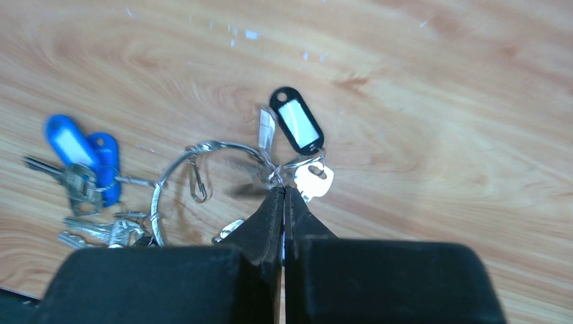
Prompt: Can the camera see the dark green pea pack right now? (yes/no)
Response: No

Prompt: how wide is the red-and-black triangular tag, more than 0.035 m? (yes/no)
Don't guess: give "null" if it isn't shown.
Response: null

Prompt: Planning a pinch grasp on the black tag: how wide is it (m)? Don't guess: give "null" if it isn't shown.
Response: Approx. 0.022 m

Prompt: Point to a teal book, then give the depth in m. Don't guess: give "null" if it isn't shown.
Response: null

